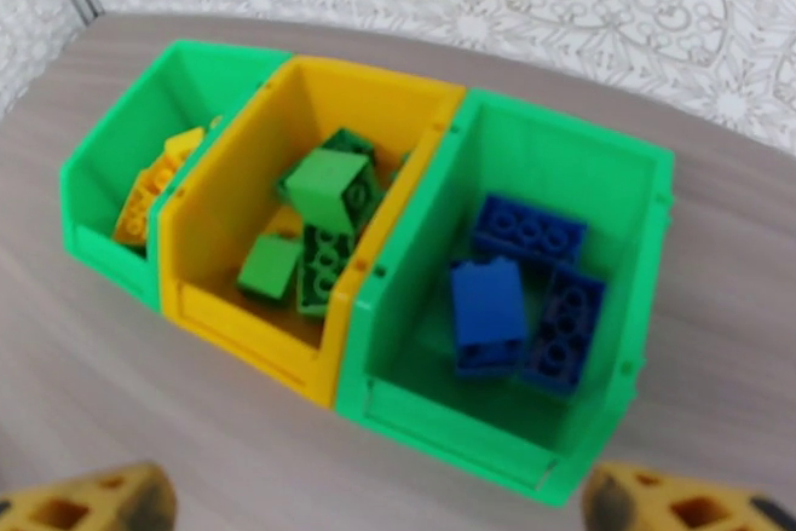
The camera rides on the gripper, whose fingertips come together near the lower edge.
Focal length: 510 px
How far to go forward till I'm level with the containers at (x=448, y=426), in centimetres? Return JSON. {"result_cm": 9.9}
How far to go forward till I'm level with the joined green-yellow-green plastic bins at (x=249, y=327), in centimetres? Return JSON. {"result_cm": 14.7}
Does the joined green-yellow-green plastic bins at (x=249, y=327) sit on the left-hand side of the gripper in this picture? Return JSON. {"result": true}
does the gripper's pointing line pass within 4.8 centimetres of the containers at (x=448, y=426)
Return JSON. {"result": false}
